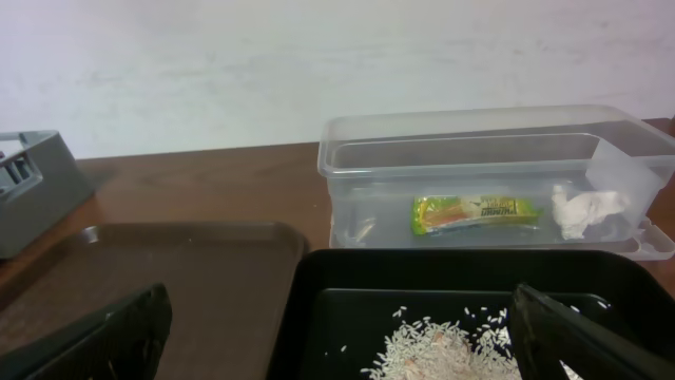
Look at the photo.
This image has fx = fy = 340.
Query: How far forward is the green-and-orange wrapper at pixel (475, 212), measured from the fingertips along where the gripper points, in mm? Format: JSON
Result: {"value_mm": 232}
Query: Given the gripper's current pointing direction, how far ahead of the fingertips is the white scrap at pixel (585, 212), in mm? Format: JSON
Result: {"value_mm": 223}
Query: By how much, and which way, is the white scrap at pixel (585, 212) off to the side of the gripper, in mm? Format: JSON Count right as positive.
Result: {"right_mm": 245}
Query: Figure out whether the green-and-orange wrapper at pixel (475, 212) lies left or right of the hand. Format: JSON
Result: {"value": "right"}
